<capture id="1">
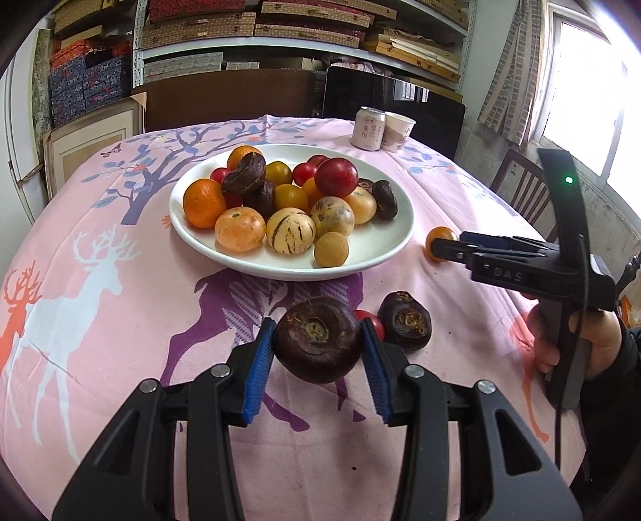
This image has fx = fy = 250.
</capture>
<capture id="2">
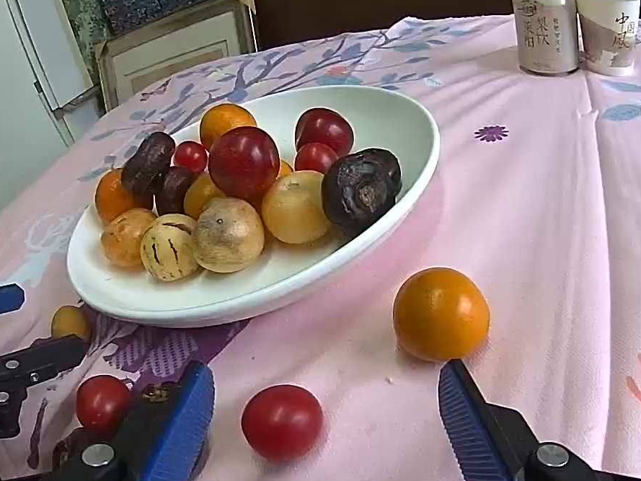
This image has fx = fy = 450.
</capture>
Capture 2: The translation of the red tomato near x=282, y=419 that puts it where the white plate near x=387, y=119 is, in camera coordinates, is 2.3 inches right, 6.1 inches up and 6.0 inches forward.
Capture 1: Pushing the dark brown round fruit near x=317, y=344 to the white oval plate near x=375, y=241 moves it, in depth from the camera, farther
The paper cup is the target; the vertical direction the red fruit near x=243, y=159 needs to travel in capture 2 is up.
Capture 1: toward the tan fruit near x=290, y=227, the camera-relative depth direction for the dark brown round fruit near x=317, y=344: farther
